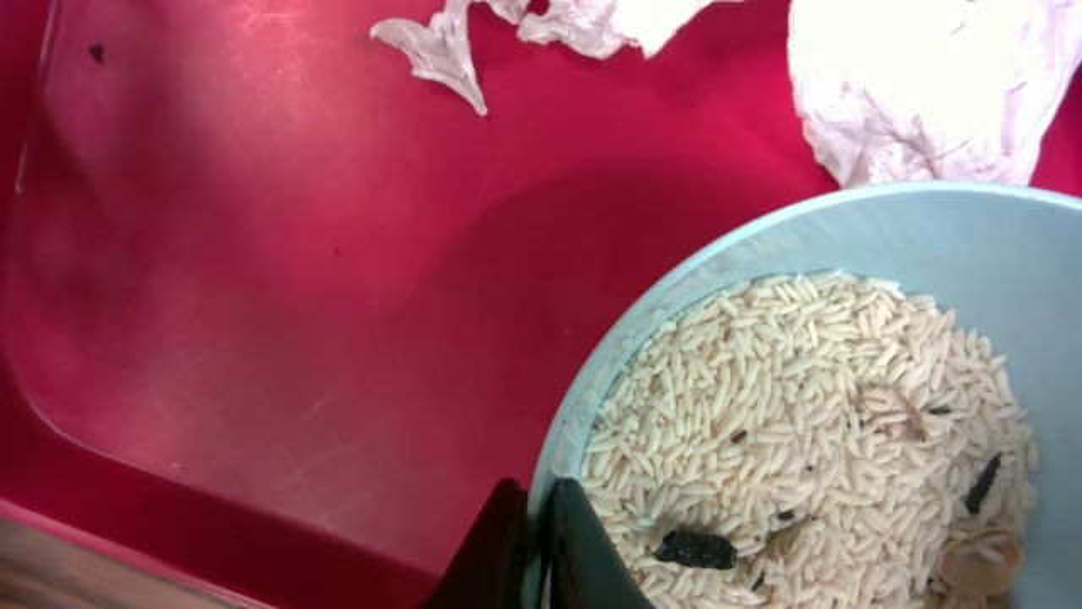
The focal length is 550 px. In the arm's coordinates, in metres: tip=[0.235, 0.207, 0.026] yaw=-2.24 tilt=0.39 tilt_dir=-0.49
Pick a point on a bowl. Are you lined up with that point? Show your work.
Bowl: at (959, 259)
Where the gripper would land: (546, 443)
Error right in the picture ≈ 0.076 m
Error up in the picture ≈ 0.042 m
Picture right, in the arm's axes = (cos(yaw), sin(yaw)) = (cos(-2.24), sin(-2.24)) = (-0.620, -0.784)
Picture up, in the arm's axes = (-sin(yaw), cos(yaw)) = (0.784, -0.620)
Move = error right × picture right + error up × picture up = 0.076 × (-0.620, -0.784) + 0.042 × (0.784, -0.620) = (-0.014, -0.086) m
Goal = tip + move = (0.235, 0.207) + (-0.014, -0.086) = (0.221, 0.121) m
Distance to move = √((-0.014)² + (-0.086)²) = 0.087 m
Lined up (within 0.02 m)? 0.087 ≥ 0.02, so no
